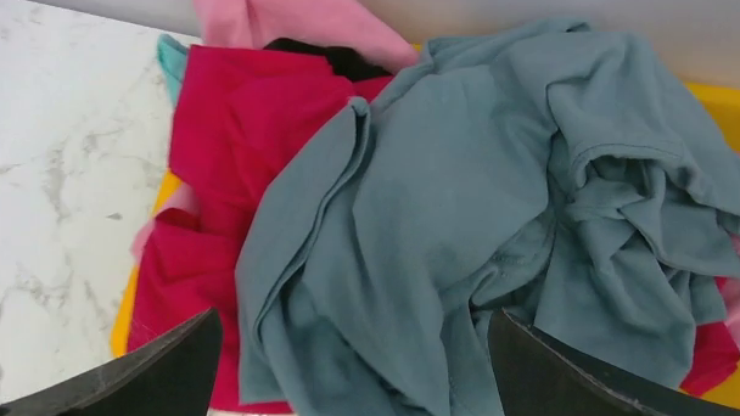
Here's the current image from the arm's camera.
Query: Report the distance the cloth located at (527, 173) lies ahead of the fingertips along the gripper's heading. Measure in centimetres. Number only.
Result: 10.1
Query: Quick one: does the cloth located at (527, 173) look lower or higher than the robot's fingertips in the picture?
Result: higher
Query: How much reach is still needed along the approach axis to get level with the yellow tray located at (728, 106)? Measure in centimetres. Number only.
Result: 18.5
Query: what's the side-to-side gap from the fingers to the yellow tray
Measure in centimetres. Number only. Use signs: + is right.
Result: 23.8
